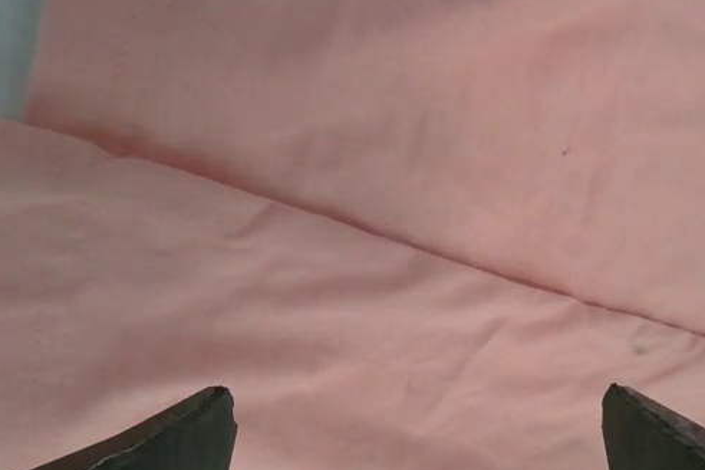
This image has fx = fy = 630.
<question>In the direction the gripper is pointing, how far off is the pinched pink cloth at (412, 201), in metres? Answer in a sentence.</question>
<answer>Only counting the approach direction, the pinched pink cloth at (412, 201) is forward of the fingertip plane by 0.075 metres.</answer>
